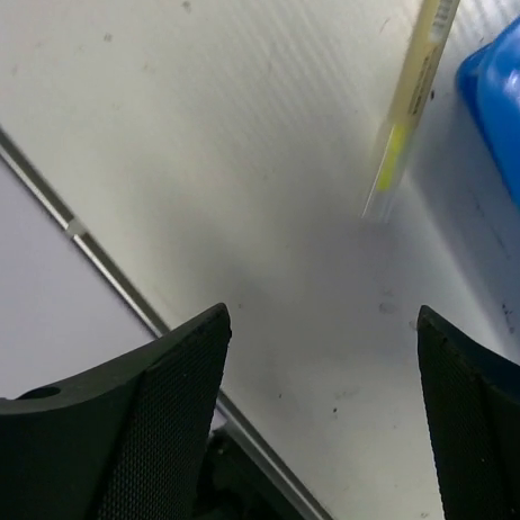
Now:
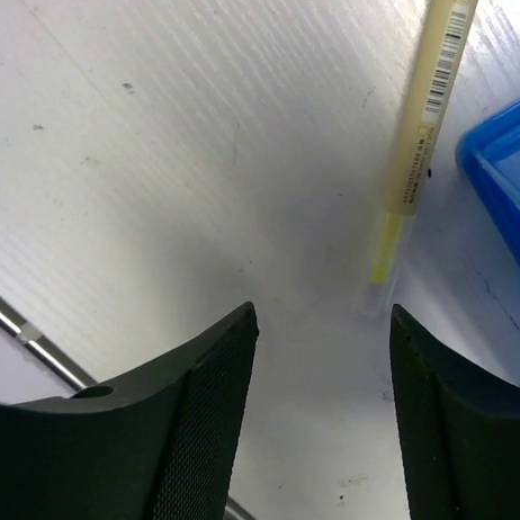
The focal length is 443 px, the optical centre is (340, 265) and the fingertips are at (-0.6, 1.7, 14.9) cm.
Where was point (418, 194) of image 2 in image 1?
[420, 108]
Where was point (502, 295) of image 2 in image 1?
[490, 213]
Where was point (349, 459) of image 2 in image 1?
[345, 374]
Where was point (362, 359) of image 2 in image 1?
[364, 266]
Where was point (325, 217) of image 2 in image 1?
[341, 129]
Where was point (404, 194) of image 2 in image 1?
[409, 106]
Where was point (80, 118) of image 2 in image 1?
[143, 32]
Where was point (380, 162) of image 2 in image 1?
[391, 82]
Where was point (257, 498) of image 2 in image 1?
[259, 407]
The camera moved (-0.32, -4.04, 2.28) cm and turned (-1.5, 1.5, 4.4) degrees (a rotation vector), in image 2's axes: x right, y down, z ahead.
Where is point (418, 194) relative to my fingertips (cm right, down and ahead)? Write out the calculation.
Same point in image 1: (420, 108)
Lens distortion: small
Without the rotation = (420, 108) rotated by (1.5, -1.5, -4.4) degrees = (396, 90)
Parallax in y = 90 - 194 = -104 px
Pixels from centre = 90 - 265 = -175 px
Depth = (focal length · move down - pixels from centre · move ahead) / parallax = (443 · (-4.04) - (-175) · 2.28) / (-104) = (-1789.72 - (-399)) / (-104) = -1390.72 / (-104) = 13.4 cm
Right of the camera = (x - centre x) · depth / focal length = (418 - 340) · 13.4 / 443 = 2.4 cm
Down from the camera = (y - centre y) · depth / focal length = (194 - 265) · 13.4 / 443 = -2.1 cm
From the fingertips = (right, down, depth) - fingertips = (2.4, -2.1, 13.4) - (-0.6, 1.7, 14.9) = (3.0, -3.8, -1.5) cm
Between the fingers? no
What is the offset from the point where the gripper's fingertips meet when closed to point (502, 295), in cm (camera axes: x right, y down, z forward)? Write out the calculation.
Same point in image 1: (490, 213)
Lens distortion: small
Without the rotation = (490, 213) rotated by (1.5, -1.5, -4.4) degrees = (473, 191)
Parallax in y = 191 - 295 = -104 px
Pixels from centre = 191 - 265 = -74 px
Depth = (focal length · move down - pixels from centre · move ahead) / parallax = (443 · (-4.04) - (-74) · 2.28) / (-104) = (-1789.72 - (-168.72)) / (-104) = -1621 / (-104) = 15.6 cm
Right of the camera = (x - centre x) · depth / focal length = (502 - 340) · 15.6 / 443 = 5.7 cm
Down from the camera = (y - centre y) · depth / focal length = (295 - 265) · 15.6 / 443 = 1.1 cm
From the fingertips = (right, down, depth) - fingertips = (5.7, 1.1, 15.6) - (-0.6, 1.7, 14.9) = (6.3, -0.6, 0.7) cm
Between the fingers? no
